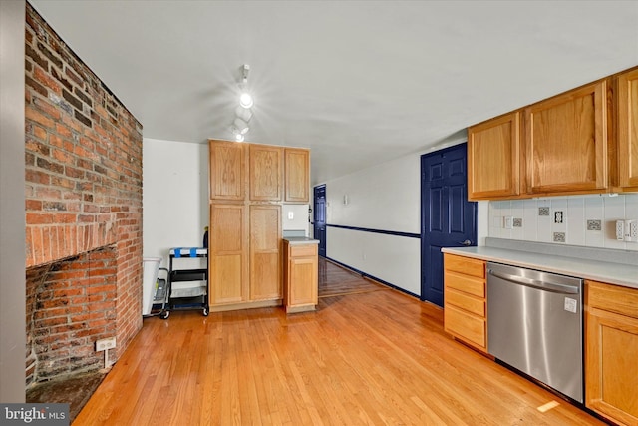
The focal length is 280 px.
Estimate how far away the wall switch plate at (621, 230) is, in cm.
208.4
